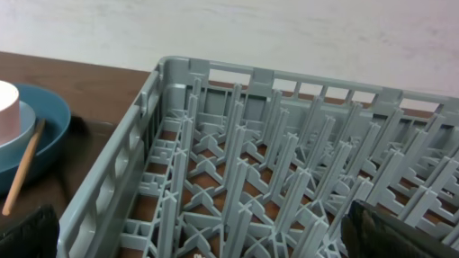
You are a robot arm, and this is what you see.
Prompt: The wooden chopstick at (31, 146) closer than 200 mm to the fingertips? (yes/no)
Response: no

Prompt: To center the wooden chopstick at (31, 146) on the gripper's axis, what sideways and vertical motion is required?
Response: 162 mm to the left; 71 mm down

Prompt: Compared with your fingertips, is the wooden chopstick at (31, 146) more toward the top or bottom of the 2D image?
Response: top

